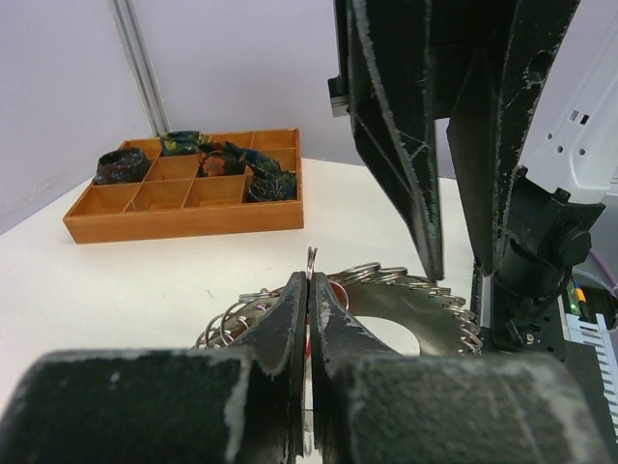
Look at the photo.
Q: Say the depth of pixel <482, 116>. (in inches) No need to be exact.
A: 5 inches
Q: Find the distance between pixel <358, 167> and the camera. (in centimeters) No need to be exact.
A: 71 centimeters
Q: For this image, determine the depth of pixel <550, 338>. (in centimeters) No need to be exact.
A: 39 centimeters
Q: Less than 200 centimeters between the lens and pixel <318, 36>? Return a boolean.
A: true
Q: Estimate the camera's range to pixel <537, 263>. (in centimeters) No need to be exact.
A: 39 centimeters
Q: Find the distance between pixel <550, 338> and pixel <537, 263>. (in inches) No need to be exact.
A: 3 inches
